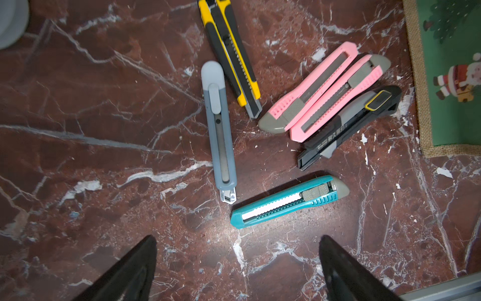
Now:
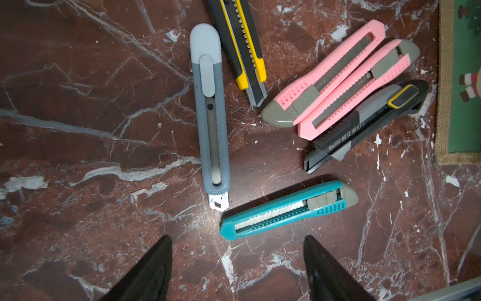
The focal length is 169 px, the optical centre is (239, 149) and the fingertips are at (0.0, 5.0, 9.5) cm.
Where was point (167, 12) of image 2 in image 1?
[184, 56]
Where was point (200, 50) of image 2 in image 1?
[209, 80]
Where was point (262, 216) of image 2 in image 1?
[265, 207]
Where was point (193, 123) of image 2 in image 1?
[205, 135]
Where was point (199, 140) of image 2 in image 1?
[211, 147]
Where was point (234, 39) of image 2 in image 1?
[234, 69]
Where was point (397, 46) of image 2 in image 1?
[369, 60]
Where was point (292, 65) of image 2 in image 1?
[281, 83]
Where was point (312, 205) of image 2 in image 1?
[306, 197]
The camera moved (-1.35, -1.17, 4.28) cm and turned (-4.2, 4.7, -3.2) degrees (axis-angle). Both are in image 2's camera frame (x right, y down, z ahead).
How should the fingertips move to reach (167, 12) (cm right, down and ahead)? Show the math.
Match in image 1: (184, 56)
Lens distortion: small
With the camera's turn undone = (184, 56) rotated by (4.2, -4.7, 3.2) degrees = (171, 32)
Parallax in y = 32 - 12 = 20 px
Pixels from centre = 32 - 149 = -117 px
Depth = (focal length · move down - pixels from centre · move ahead) / parallax = (169 · (-1.17) - (-117) · 4.28) / 20 = (-197.73 - (-500.76)) / 20 = 303.03 / 20 = 15.2 cm
Right of the camera ≈ -6.5 cm
Down from the camera ≈ -11.6 cm
Offset = (right, down, depth) - fingertips = (-6.5, -11.6, 15.2) - (0.0, 5.0, 9.5) = (-6.5, -16.6, 5.7) cm
Between the fingers? no
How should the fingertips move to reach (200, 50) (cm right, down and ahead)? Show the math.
Match in image 1: (209, 80)
Lens distortion: small
With the camera's turn undone = (209, 80) rotated by (4.2, -4.7, 3.2) degrees = (198, 62)
Parallax in y = 62 - 50 = 12 px
Pixels from centre = 62 - 149 = -87 px
Depth = (focal length · move down - pixels from centre · move ahead) / parallax = (169 · (-1.17) - (-87) · 4.28) / 12 = (-197.73 - (-372.36)) / 12 = 174.63 / 12 = 14.6 cm
Right of the camera ≈ -3.3 cm
Down from the camera ≈ -8.1 cm
Offset = (right, down, depth) - fingertips = (-3.3, -8.1, 14.6) - (0.0, 5.0, 9.5) = (-3.3, -13.1, 5.1) cm
Between the fingers? no
